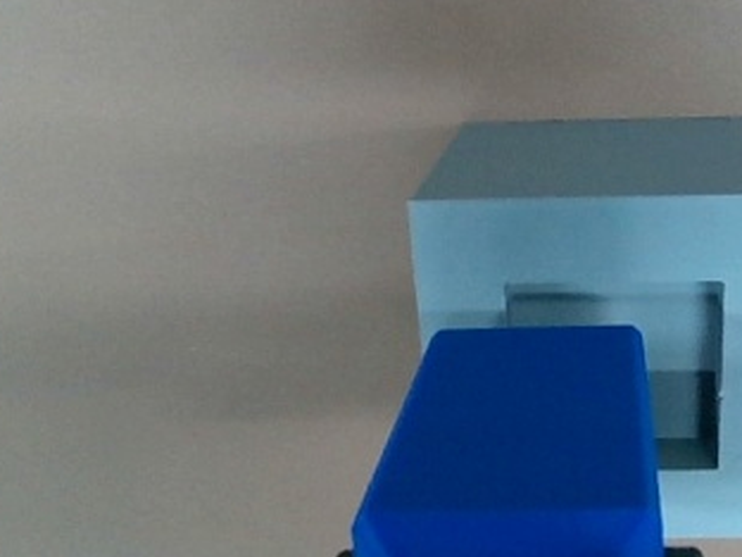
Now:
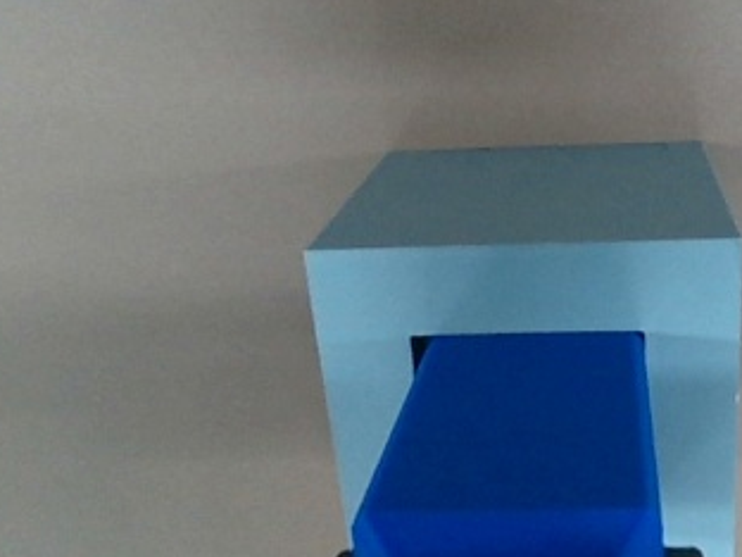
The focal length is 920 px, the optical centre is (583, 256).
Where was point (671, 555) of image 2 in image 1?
on the gripper
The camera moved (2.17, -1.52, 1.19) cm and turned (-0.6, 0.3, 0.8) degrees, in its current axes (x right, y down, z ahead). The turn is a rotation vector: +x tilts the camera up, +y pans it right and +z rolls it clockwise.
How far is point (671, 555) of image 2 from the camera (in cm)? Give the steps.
Same point in image 1: it moves with the camera, so can't triangulate
Estimated depth ~ 14.1 cm
